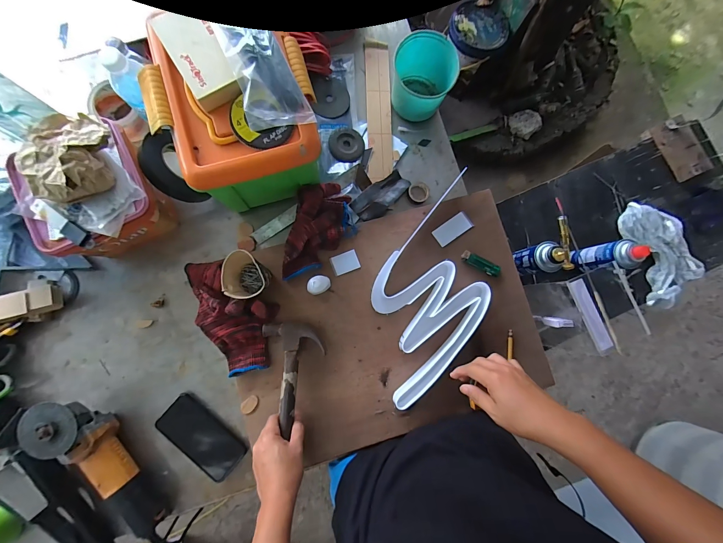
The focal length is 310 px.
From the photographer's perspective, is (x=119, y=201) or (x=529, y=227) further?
(x=529, y=227)

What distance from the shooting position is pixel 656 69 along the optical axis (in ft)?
5.519

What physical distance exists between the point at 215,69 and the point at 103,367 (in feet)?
1.874

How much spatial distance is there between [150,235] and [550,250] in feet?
2.713

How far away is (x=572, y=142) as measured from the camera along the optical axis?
143.3 centimetres

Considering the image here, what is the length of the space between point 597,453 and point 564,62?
5.365 feet

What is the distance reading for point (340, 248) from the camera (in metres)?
0.625

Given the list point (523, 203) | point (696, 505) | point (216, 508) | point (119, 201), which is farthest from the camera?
point (216, 508)

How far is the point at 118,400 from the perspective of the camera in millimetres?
583

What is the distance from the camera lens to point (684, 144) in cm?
85.7

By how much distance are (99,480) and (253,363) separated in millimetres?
302

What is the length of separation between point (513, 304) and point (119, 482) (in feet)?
2.566

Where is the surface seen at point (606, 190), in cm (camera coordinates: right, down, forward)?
(68.6, -22.7, 86.1)

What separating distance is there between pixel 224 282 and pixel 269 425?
257 millimetres

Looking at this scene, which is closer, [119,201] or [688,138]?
[119,201]

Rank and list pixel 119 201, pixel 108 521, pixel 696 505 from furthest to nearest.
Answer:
pixel 108 521, pixel 119 201, pixel 696 505

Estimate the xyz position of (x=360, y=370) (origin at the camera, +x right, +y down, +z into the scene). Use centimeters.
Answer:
(-0.3, 19.3, 59.7)

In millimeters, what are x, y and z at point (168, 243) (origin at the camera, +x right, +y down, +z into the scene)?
(-391, -57, 622)

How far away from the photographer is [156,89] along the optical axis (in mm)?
458

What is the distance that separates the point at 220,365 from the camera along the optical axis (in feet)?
1.963

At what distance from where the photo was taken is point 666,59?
1.687 meters

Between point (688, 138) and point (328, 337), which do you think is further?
point (688, 138)

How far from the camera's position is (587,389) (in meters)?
1.356
